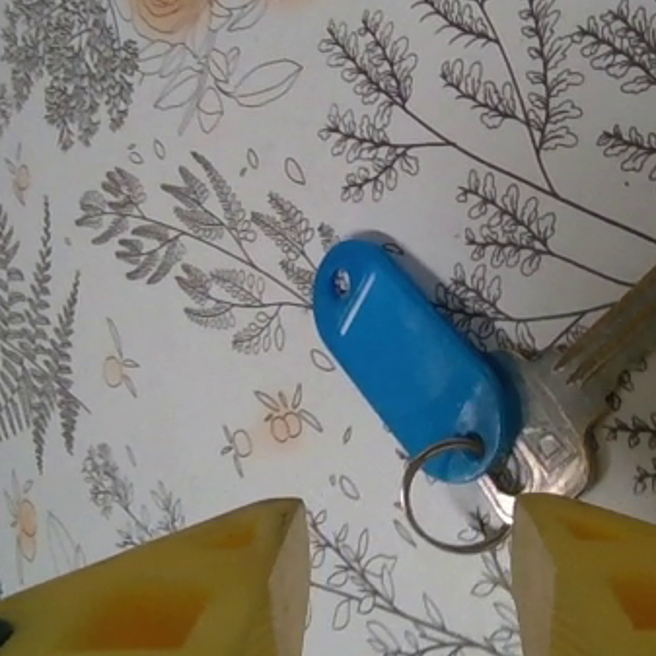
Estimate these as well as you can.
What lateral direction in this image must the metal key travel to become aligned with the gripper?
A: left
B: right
A: left
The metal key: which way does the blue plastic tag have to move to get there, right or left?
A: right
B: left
A: right
